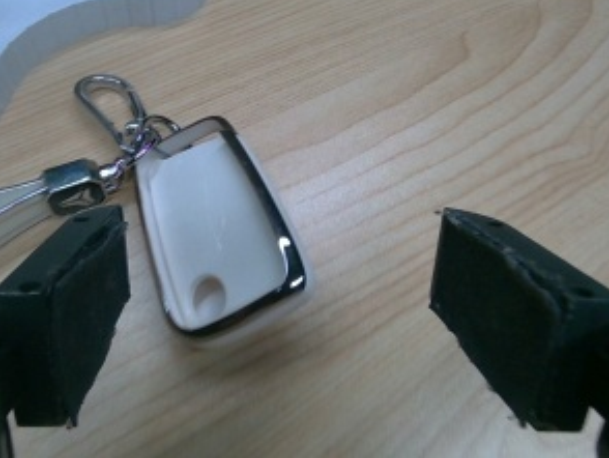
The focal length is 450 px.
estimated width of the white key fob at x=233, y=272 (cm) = 3.7
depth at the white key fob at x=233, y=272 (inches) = 4.7
